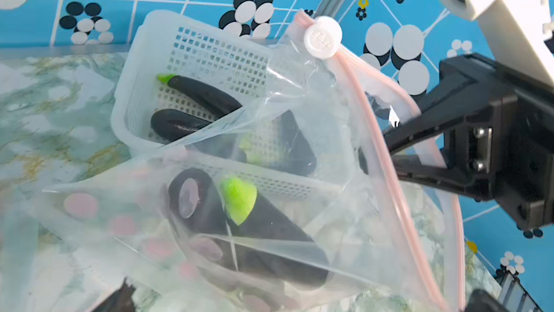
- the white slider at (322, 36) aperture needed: 16 millimeters.
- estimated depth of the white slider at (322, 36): 151 millimeters.
